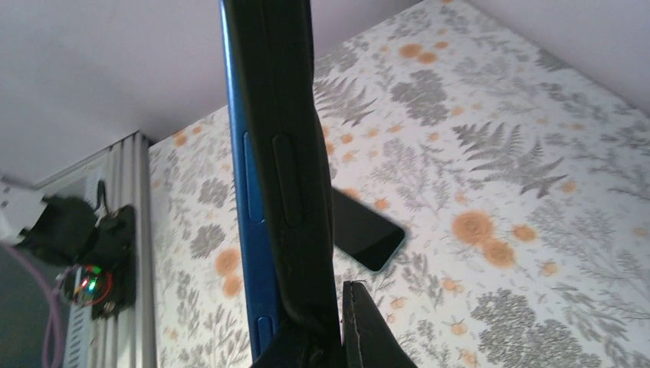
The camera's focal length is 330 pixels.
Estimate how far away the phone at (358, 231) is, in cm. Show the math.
True span ≈ 6.7 cm
Endpoints: (346, 253), (371, 210)
Apparent span = √((371 - 346)² + (253 - 210)²) = 50 px
Depth = focal length × true span / apparent span = 330 × 6.7 / 50 = 44.2 cm
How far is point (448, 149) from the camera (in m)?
0.469
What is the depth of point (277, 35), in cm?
5.0
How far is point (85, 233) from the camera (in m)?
0.457
